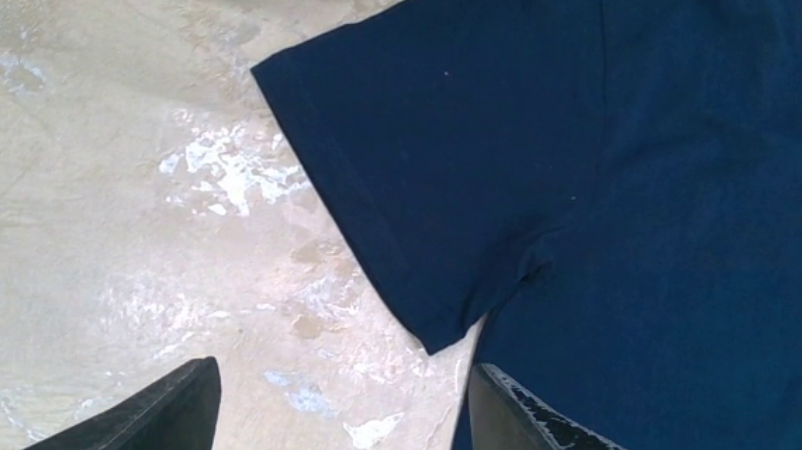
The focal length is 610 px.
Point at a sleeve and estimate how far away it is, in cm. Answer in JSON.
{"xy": [434, 101], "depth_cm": 32.7}
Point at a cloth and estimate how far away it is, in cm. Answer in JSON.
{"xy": [625, 139], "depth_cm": 34.3}
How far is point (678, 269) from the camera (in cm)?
34.4
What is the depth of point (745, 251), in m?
0.35
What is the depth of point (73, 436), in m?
0.09
